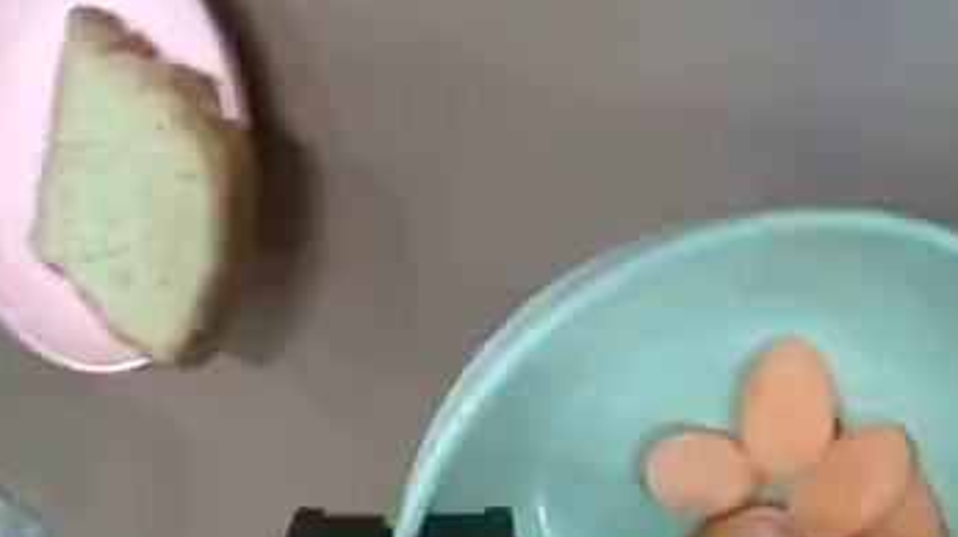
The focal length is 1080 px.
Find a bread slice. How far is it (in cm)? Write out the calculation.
Location: (139, 192)
Edge pixels: (119, 337), (163, 61)
Span in the image = sqrt((163 - 119)**2 + (337 - 61)**2) = 279 px
Physical span ~ 11.1 cm
Depth = focal length * physical span / span in the image = 1080 * 11.1 / 279 = 43.0 cm
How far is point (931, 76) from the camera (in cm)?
29.9
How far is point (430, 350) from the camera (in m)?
0.403
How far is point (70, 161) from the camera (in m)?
0.453
